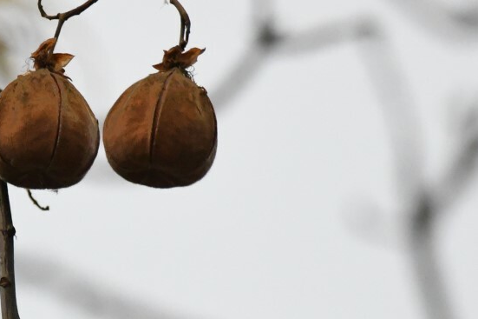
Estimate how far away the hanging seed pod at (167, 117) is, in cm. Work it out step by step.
Edges: (174, 46), (174, 188)
Real size ~ 7.9 cm
Size in the image = 188 - 46 = 142 px
Focal length ~ 7400 px
Distance = focal length * real size / size in the image = 7400 * 7.9 / 142 = 411.7 cm
